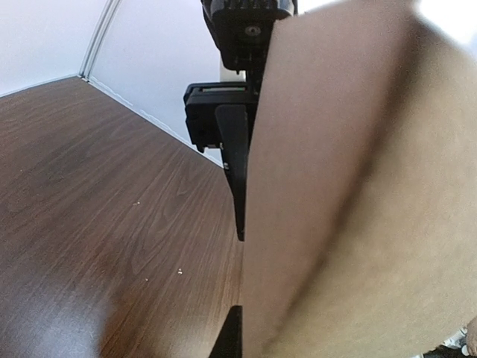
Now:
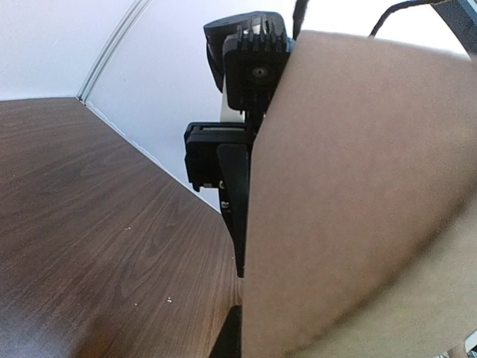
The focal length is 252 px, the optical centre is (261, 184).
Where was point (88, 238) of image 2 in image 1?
[97, 219]
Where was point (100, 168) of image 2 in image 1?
[107, 145]
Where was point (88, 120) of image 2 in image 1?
[91, 97]
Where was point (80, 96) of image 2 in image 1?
[82, 73]
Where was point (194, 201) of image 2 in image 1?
[205, 165]
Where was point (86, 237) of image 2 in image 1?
[96, 218]
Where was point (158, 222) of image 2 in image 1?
[168, 192]
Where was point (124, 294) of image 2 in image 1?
[135, 271]
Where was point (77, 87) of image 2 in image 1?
[77, 65]
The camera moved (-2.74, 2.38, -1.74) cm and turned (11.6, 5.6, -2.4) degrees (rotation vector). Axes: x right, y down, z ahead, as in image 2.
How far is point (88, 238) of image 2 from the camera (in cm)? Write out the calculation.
Match in image 1: (97, 219)
Lens distortion: too large to triangulate
Depth ~ 28.0 cm
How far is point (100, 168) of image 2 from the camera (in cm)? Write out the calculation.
Match in image 1: (107, 145)
Lens distortion: too large to triangulate
Depth ~ 39.9 cm
